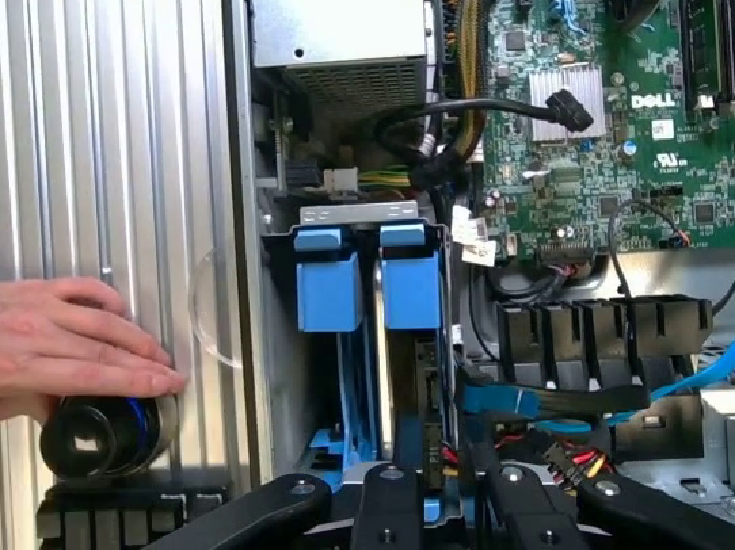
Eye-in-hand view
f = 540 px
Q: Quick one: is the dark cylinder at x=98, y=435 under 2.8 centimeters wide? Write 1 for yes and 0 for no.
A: 0
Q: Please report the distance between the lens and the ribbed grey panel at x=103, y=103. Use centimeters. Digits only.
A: 36.9
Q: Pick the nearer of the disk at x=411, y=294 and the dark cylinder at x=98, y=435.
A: disk
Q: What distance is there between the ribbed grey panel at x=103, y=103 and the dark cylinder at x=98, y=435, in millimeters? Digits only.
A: 220
